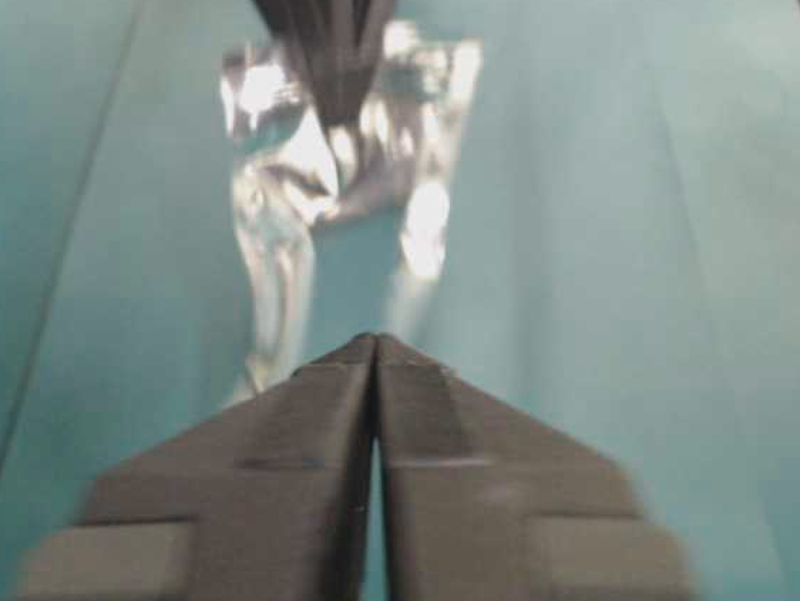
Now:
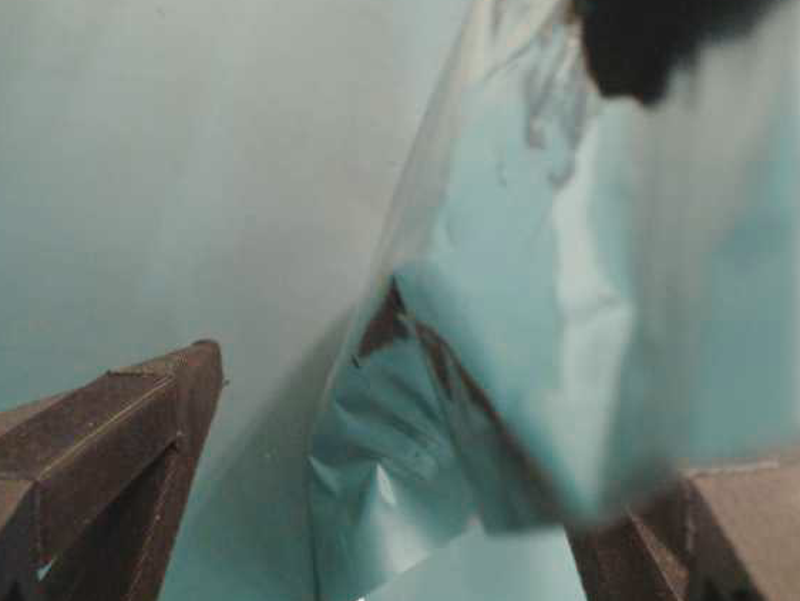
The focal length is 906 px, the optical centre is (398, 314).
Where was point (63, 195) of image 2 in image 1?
[185, 304]
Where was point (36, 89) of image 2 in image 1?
[163, 257]
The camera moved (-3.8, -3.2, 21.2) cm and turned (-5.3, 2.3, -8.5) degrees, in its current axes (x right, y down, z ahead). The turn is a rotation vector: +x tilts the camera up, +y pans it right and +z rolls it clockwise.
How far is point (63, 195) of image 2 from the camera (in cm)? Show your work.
Same point in image 1: (185, 304)
Lens distortion: small
Without the rotation = (185, 304) rotated by (5.3, -2.3, 8.5) degrees = (155, 185)
Disparity in x = 155 − 63 = 92 px
Pixels from centre = 155 − 398 = -243 px
Depth = (focal length × move right − pixels from centre × move ahead) / disparity = (906 × (-3.8) − (-243) × 21.2) / 92 = (-3442.8 − (-5151.6)) / 92 = 1708.8 / 92 = 18.6 cm
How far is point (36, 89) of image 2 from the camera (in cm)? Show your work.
Same point in image 1: (163, 257)
Lens distortion: small
Without the rotation = (163, 257) rotated by (5.3, -2.3, 8.5) degrees = (138, 133)
Disparity in x = 138 − 36 = 102 px
Pixels from centre = 138 − 398 = -260 px
Depth = (focal length × move right − pixels from centre × move ahead) / disparity = (906 × (-3.8) − (-260) × 21.2) / 102 = (-3442.8 − (-5512)) / 102 = 2069.2 / 102 = 20.3 cm
